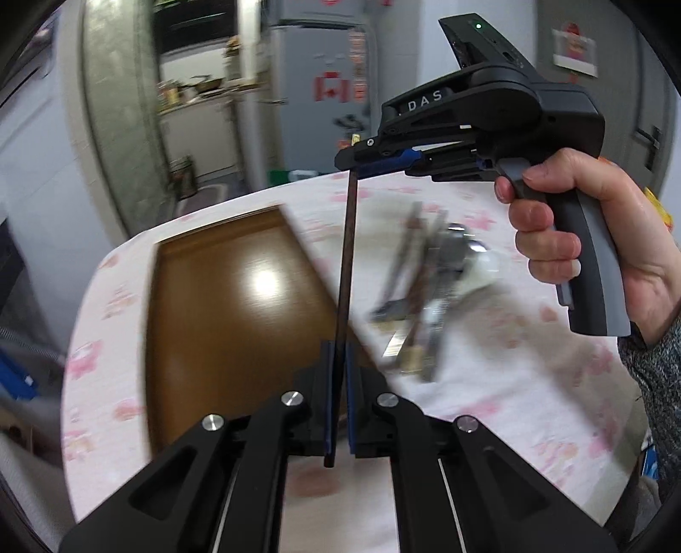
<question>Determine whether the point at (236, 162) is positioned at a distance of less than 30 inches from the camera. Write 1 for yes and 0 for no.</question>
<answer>0</answer>
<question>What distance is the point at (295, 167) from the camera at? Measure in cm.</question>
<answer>95.5 centimeters.</answer>
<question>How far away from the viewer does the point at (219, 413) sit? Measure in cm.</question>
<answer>15.4 centimeters.</answer>
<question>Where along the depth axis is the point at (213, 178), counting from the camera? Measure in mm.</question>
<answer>1947 millimeters.</answer>
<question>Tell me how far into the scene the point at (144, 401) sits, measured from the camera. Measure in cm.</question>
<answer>14.0 centimeters.</answer>
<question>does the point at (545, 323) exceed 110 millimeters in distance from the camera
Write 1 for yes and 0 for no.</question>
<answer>1</answer>
